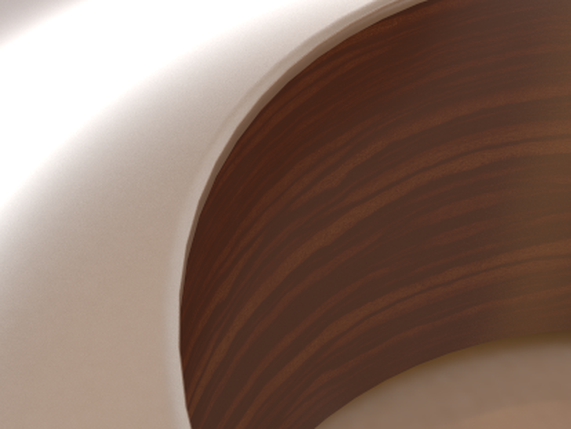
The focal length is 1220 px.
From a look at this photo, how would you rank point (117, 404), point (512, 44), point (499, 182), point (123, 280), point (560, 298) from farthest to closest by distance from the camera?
point (560, 298)
point (499, 182)
point (512, 44)
point (123, 280)
point (117, 404)

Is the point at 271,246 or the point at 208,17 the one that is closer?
the point at 208,17

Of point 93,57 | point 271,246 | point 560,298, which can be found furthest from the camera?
point 560,298

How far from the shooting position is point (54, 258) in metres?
1.05

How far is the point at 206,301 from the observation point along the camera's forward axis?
1330 millimetres

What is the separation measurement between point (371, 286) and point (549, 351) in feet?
1.75

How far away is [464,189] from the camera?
5.87 feet

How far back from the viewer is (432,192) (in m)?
1.75

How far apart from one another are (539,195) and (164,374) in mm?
1045

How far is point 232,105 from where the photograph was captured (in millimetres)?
1250

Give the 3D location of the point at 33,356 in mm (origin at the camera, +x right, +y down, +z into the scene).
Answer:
(-192, 109, 963)

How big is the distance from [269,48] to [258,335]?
1.33ft

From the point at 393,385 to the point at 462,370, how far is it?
131 millimetres

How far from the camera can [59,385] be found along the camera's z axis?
940mm

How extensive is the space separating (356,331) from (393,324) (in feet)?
0.29

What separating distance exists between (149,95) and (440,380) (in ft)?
3.35

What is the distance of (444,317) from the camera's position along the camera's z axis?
6.42 feet

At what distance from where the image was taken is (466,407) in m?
2.05

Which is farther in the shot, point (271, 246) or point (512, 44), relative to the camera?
point (512, 44)

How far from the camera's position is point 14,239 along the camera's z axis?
3.51ft

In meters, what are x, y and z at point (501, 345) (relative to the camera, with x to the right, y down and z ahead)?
(0.39, 0.24, 2.17)

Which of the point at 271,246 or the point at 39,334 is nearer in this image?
the point at 39,334

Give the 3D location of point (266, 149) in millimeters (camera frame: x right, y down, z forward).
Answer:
(-20, -72, 1381)
